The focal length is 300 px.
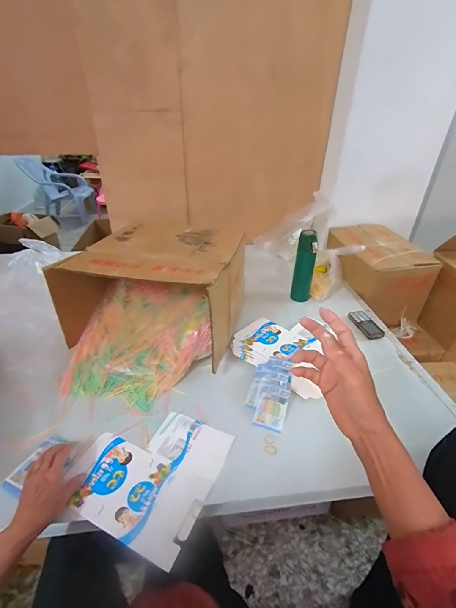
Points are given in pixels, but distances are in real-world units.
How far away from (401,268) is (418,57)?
74.7 cm

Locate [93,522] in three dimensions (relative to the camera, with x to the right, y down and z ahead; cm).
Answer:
(-22.5, 36.6, 50.3)

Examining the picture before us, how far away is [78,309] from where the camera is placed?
78.5 centimetres

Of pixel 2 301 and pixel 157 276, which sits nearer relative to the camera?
pixel 157 276

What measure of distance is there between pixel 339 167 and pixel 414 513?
1.33 metres

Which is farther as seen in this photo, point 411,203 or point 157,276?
point 411,203

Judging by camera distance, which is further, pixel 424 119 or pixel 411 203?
pixel 411 203

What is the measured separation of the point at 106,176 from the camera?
1263 millimetres

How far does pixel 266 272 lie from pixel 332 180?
54.3cm

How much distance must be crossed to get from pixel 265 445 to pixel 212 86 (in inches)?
51.11

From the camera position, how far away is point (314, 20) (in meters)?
1.11

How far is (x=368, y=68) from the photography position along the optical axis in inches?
42.67

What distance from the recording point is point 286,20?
1098 mm

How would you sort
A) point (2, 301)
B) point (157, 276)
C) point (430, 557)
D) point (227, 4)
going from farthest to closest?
point (227, 4), point (2, 301), point (157, 276), point (430, 557)

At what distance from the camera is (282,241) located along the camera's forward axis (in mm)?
1292

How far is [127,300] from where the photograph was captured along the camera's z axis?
2.839 feet

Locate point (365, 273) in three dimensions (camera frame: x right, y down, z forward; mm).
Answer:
(487, -107, 1068)

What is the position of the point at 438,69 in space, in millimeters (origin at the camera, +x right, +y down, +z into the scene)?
(746, -830, 1066)

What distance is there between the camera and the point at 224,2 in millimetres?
1018

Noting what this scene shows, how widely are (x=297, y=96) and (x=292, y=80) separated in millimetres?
65

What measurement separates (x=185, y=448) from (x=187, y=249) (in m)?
0.46

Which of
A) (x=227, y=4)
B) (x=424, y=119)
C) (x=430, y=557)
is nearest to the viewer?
(x=430, y=557)

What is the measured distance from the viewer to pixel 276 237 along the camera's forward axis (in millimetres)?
1323
